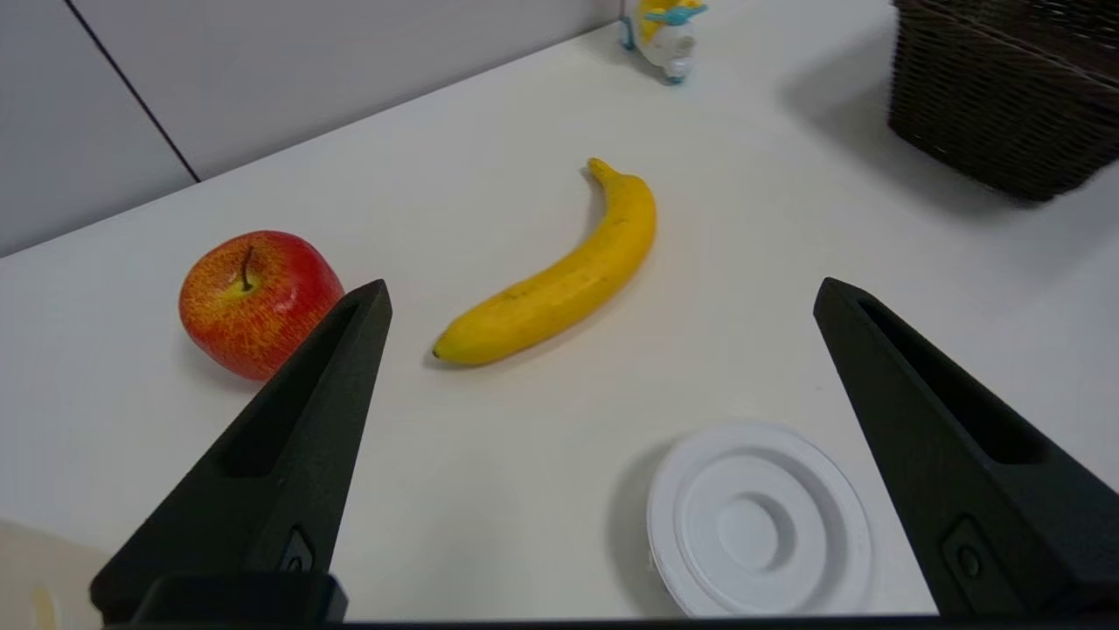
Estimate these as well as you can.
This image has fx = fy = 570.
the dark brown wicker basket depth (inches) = 14
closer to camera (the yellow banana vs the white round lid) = white round lid
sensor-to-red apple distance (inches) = 11
